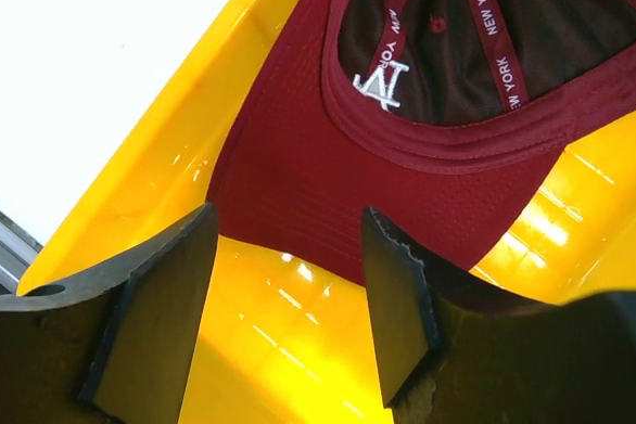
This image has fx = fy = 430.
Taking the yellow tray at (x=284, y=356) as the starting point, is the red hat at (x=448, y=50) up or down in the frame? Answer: Up.
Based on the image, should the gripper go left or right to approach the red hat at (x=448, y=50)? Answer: Right.
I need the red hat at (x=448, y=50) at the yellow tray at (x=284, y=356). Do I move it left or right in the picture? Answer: Left.
